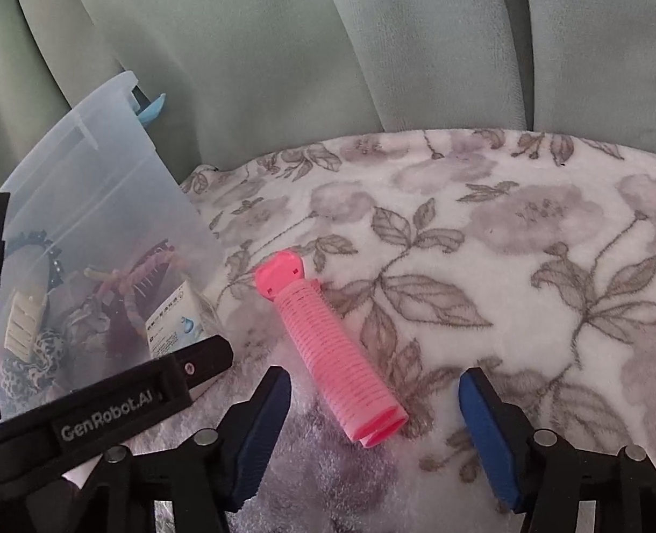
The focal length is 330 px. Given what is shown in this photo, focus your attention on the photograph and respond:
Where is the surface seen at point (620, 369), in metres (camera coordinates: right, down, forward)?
(0.109, 0.038, 0.084)

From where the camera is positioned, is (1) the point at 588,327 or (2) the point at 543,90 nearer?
(1) the point at 588,327

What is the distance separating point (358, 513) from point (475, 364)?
0.07 meters

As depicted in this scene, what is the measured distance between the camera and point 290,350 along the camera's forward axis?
0.548ft

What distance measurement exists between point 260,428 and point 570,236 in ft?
0.53

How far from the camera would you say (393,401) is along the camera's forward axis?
10.4cm

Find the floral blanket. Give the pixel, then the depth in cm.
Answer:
(554, 255), 13.1 cm

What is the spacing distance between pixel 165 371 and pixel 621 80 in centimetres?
27.5

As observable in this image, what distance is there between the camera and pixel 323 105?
26.7cm

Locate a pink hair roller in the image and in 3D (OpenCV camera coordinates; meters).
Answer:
[334, 352], at (0.002, 0.033, 0.124)

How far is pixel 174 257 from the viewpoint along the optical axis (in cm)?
22.5

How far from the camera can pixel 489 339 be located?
0.12 meters

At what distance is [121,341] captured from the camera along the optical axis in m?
0.20

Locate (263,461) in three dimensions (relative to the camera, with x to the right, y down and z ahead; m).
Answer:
(-0.020, 0.054, 0.081)

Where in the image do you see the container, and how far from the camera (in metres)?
(97, 207), 0.170 metres

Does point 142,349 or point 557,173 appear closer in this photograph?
point 557,173

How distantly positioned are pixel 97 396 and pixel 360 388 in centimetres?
8.9

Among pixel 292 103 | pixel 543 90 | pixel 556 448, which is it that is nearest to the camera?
pixel 556 448

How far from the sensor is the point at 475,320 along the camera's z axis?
131mm

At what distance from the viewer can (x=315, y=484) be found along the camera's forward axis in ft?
0.37
